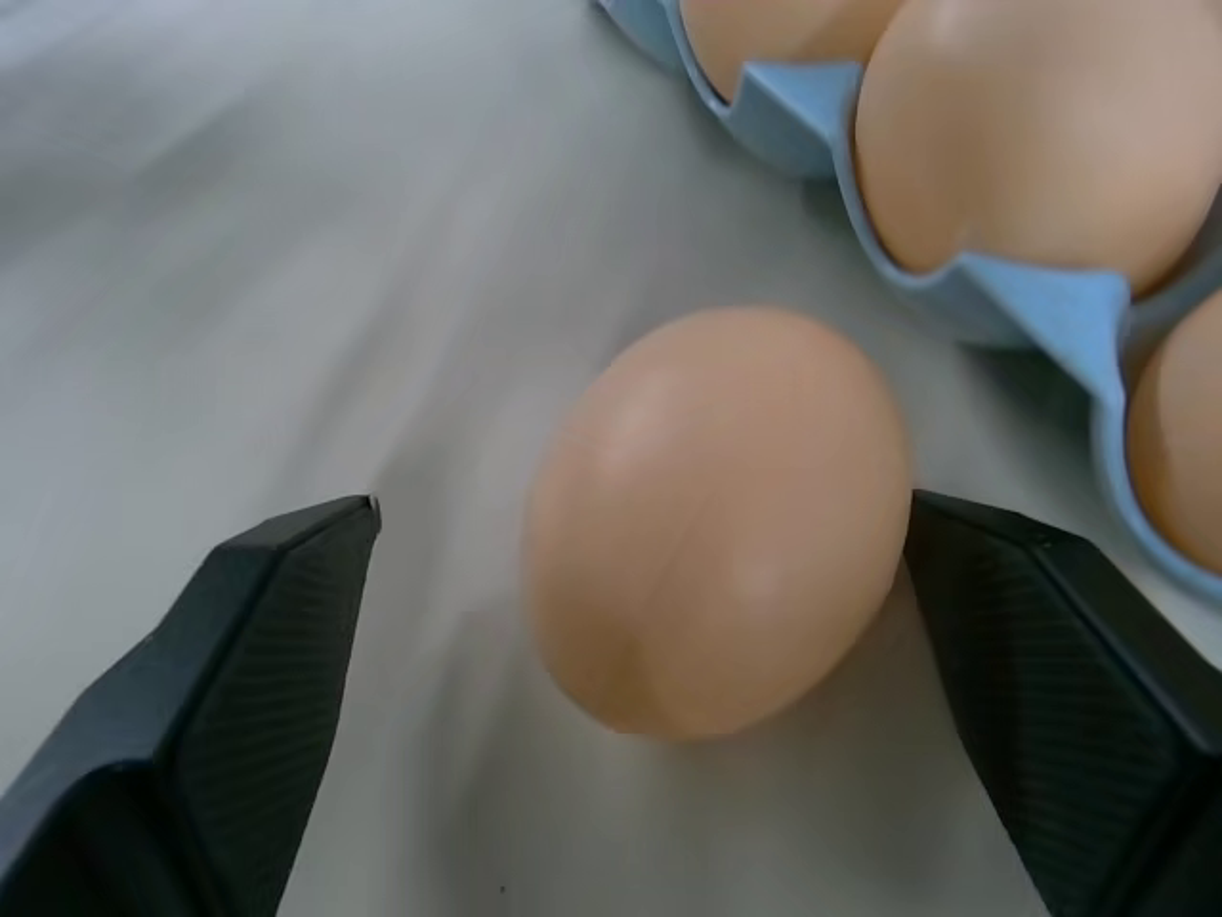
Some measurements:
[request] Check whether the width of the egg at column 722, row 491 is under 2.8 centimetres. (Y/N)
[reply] N
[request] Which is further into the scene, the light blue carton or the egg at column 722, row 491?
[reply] the light blue carton
